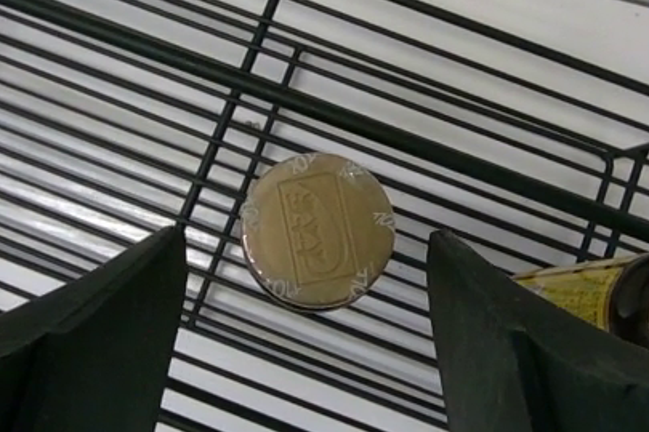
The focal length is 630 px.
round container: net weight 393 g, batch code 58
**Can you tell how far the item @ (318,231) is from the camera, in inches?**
Roughly 4.4 inches.

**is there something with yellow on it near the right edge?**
yes, there is

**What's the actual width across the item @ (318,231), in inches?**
Looks like 1.1 inches.

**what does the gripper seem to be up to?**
it seems to be picking up or placing a round container on a wire rack.

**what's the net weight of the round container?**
393 g

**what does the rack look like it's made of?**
dark coated metal wire

